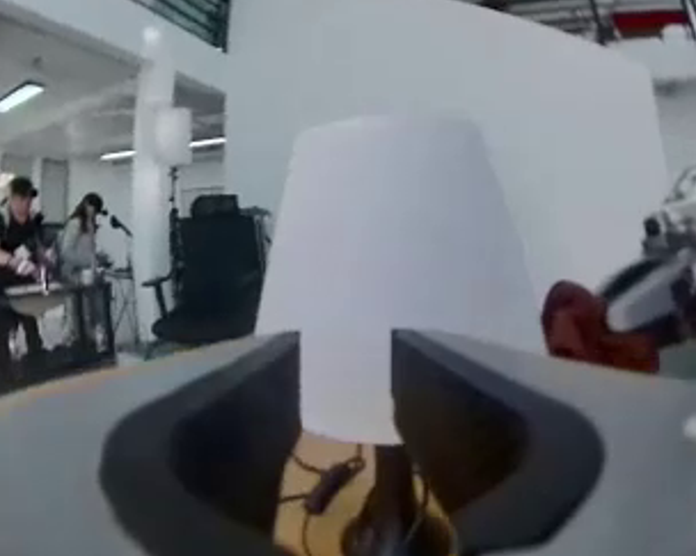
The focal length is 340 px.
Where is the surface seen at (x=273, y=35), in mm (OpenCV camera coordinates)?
(-706, -2229, 2624)

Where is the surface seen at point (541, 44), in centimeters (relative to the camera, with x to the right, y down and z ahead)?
(148.7, -162.0, 196.3)

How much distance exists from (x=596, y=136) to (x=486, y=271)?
2686 mm

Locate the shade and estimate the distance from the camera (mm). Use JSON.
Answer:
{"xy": [390, 268], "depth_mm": 174}

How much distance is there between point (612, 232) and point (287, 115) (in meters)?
2.732

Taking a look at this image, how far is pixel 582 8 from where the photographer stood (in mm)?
2814

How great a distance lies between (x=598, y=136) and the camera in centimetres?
202.6

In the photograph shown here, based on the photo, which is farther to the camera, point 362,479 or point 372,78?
point 372,78

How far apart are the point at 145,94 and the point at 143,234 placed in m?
1.153

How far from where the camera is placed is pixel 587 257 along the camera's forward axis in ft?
7.359

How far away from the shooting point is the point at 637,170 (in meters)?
2.003

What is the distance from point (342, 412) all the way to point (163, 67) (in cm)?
311.6

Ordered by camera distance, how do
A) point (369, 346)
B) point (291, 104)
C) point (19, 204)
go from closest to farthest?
point (369, 346), point (19, 204), point (291, 104)

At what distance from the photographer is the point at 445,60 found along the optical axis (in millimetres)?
2211

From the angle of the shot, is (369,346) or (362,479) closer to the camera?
(369,346)

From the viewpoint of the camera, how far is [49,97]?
8.993ft

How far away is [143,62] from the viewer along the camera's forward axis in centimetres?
214.3

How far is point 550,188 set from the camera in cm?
221.1
